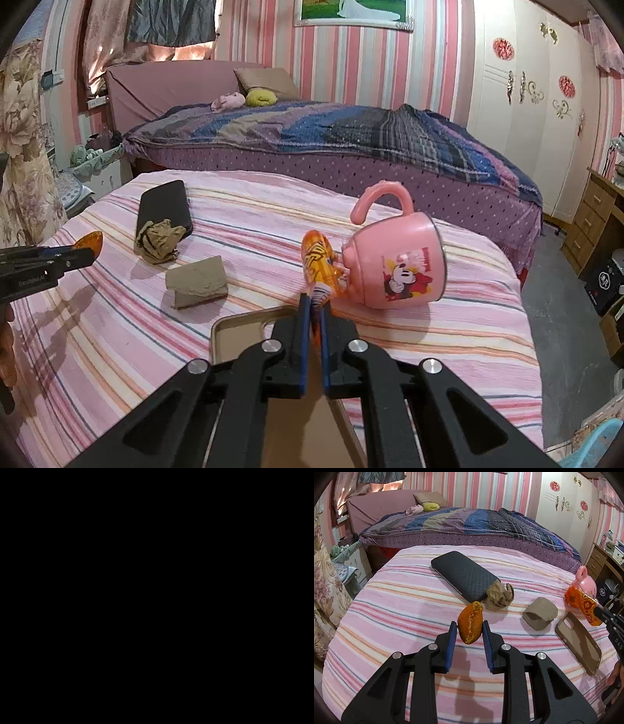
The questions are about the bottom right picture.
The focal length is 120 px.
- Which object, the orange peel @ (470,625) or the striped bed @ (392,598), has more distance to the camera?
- The striped bed
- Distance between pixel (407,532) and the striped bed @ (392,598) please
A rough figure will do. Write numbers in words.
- Seventy-seven centimetres
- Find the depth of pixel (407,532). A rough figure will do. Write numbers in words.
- Seventy-two centimetres
